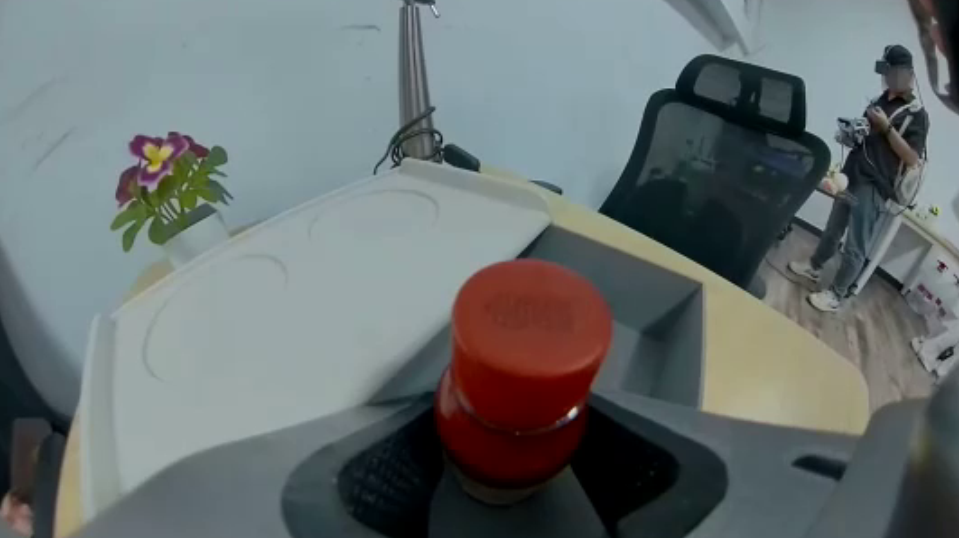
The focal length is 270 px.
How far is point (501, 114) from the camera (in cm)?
69.4
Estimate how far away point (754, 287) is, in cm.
53.2
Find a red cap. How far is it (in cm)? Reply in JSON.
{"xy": [528, 320], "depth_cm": 5.4}
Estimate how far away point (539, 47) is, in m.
0.65
